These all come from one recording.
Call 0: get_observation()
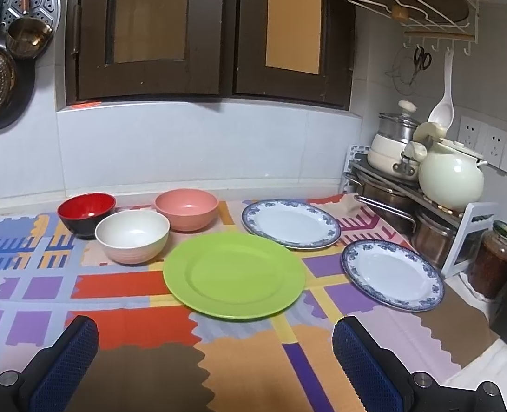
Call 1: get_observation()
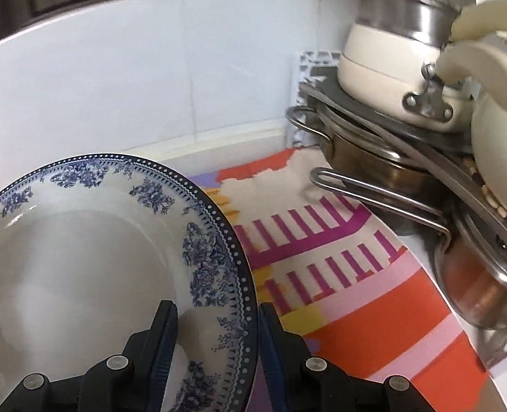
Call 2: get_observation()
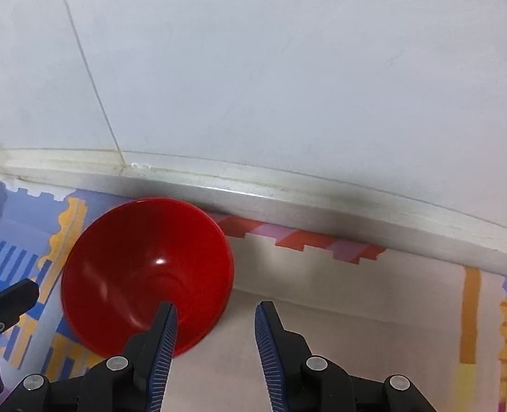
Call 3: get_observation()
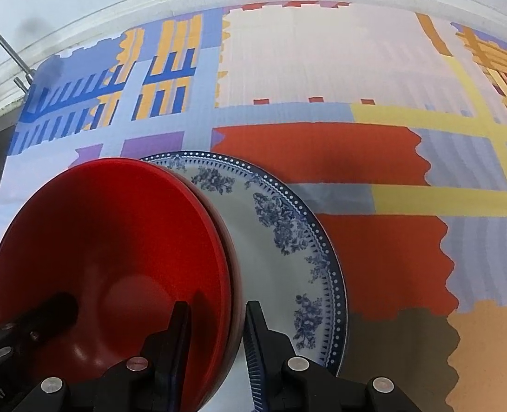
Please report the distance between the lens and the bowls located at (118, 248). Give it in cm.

14.1 cm, roughly.

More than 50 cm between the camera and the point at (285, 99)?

no

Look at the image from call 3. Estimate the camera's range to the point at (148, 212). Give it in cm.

Its depth is about 12.7 cm.

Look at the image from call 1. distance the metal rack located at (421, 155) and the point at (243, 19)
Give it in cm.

approx 24.3 cm

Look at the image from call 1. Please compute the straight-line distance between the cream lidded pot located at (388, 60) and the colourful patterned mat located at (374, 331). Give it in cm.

That's roughly 25.1 cm.

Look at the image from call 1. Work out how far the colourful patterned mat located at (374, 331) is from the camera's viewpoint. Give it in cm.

It's 22.5 cm away.

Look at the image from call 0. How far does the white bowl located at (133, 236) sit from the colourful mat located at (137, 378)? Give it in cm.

28.9 cm

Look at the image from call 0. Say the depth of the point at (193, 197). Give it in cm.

61.2 cm from the camera.

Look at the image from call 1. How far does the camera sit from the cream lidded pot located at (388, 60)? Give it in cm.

Somewhere near 23.0 cm.

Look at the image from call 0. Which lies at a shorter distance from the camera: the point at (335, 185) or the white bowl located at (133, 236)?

The white bowl located at (133, 236).

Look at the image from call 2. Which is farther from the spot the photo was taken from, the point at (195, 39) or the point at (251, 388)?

It's the point at (251, 388).

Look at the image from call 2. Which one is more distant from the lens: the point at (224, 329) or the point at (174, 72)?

I think the point at (224, 329).

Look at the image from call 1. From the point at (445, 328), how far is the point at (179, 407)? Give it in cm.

That's roughly 26.6 cm.

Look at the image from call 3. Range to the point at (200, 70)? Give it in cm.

28.2 cm.

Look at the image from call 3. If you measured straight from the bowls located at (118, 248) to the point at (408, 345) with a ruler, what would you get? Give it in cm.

It's about 18.5 cm.

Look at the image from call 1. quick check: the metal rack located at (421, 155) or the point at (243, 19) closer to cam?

The metal rack located at (421, 155) is the nearer one.

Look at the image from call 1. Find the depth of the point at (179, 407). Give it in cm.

Its depth is about 8.5 cm.

